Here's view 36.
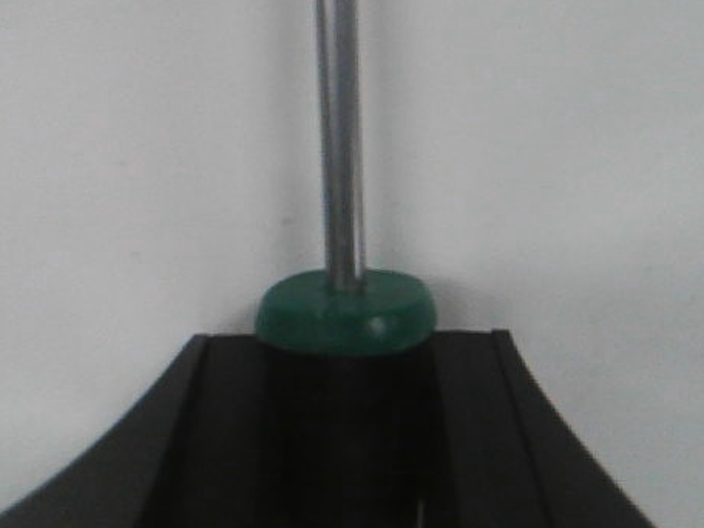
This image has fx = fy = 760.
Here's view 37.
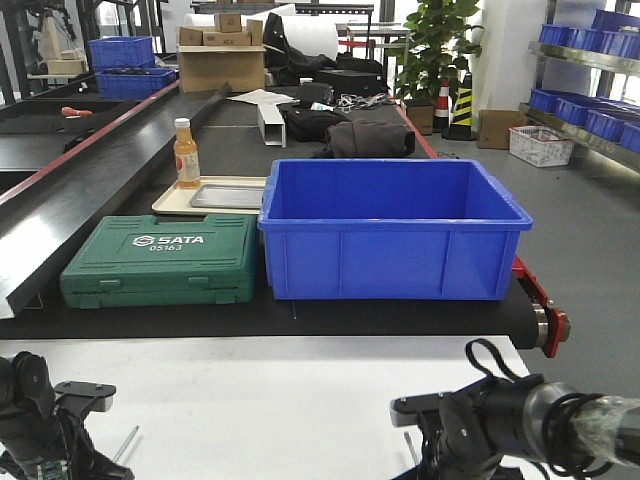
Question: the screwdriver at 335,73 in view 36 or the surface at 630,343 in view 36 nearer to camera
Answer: The screwdriver at 335,73 in view 36

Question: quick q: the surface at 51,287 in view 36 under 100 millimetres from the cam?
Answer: No

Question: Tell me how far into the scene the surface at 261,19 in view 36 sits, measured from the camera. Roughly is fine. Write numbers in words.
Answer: One hundred sixteen millimetres

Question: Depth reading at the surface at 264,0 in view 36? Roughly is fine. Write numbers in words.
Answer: One hundred fifteen millimetres

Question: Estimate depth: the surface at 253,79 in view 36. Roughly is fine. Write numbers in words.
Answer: One hundred eighteen millimetres

